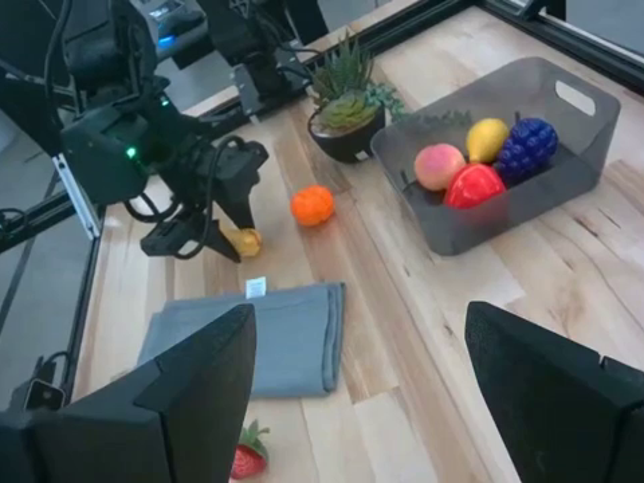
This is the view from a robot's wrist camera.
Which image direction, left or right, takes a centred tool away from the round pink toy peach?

left

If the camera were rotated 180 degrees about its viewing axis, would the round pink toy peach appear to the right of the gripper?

no

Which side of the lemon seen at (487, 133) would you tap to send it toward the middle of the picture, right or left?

right

